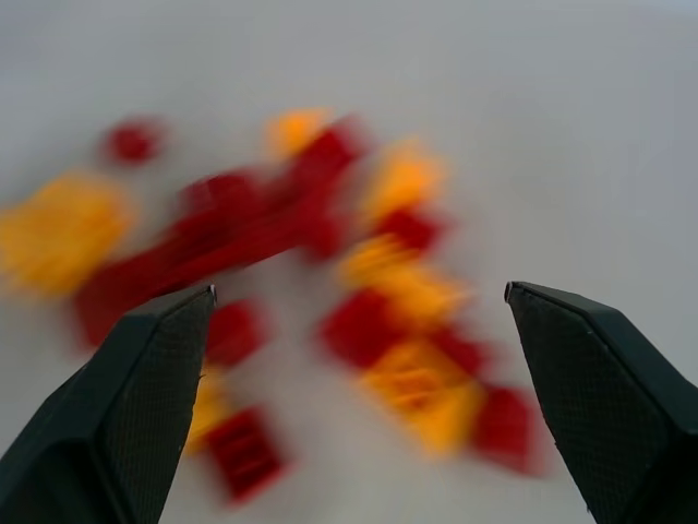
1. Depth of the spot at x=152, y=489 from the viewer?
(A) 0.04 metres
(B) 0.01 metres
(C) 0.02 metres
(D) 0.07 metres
(D) 0.07 metres
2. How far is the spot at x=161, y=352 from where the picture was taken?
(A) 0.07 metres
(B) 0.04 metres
(A) 0.07 metres
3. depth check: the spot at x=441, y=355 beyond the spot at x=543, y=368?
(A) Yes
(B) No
(A) Yes
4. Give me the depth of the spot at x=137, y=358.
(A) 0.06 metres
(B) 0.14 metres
(A) 0.06 metres
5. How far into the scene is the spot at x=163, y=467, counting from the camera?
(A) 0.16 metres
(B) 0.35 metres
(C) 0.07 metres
(C) 0.07 metres
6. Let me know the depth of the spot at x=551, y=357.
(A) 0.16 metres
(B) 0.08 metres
(B) 0.08 metres
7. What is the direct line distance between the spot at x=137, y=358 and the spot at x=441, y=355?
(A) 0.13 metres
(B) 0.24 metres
(A) 0.13 metres
